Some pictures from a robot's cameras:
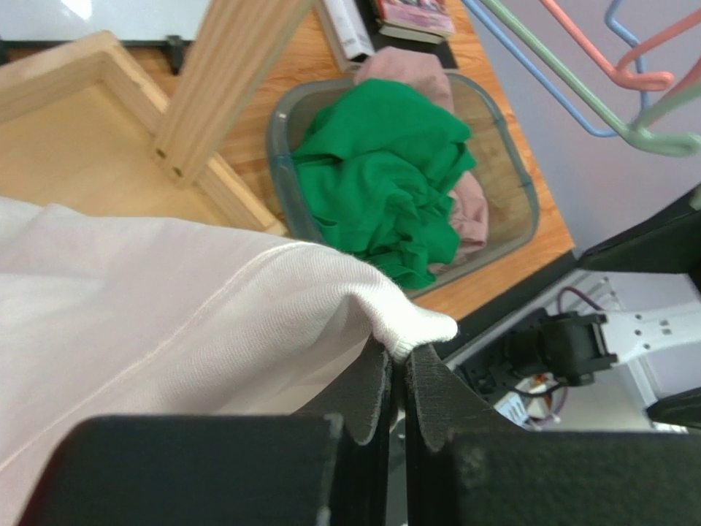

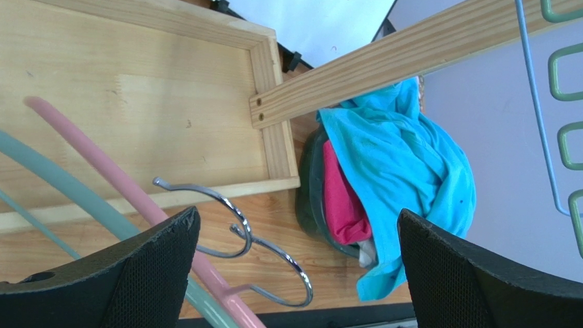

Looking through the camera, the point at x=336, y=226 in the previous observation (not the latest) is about 46 cm away.
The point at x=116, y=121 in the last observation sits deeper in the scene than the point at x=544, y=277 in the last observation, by 29 cm.
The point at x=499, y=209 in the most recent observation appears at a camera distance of 80 cm.
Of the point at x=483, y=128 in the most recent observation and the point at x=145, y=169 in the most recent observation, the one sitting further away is the point at x=483, y=128 in the most recent observation.
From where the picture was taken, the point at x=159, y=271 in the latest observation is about 11 cm away.
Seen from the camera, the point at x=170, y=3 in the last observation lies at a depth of 39 cm.
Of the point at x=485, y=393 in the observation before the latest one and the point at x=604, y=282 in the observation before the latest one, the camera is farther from the point at x=604, y=282 in the observation before the latest one.
